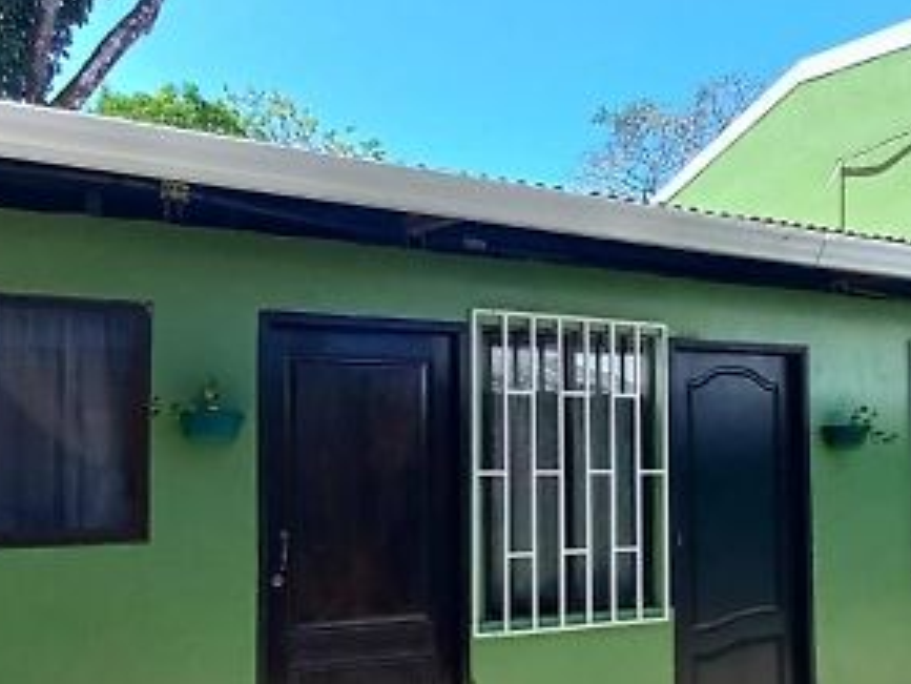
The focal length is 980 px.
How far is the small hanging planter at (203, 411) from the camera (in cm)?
350.4
